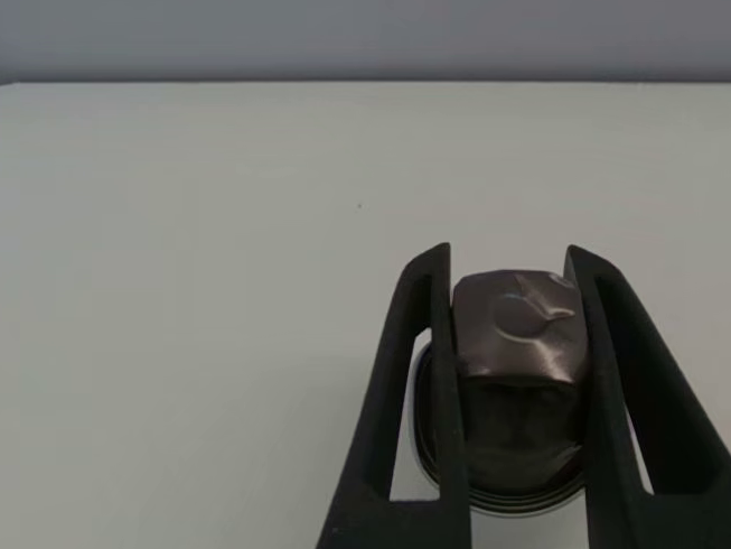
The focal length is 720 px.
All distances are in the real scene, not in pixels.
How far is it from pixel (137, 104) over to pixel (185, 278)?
That's roughly 7.2 cm.

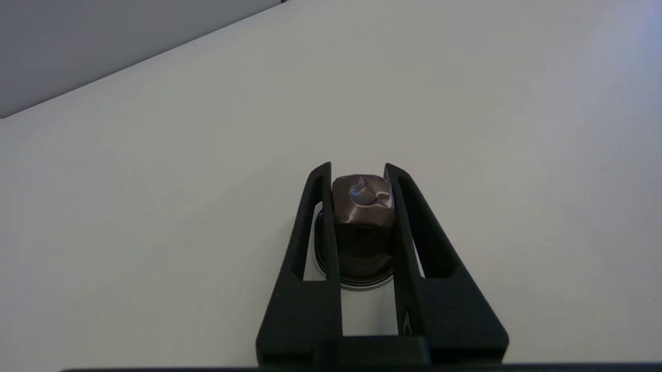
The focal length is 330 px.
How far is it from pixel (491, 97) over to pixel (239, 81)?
That's roughly 14.0 cm.

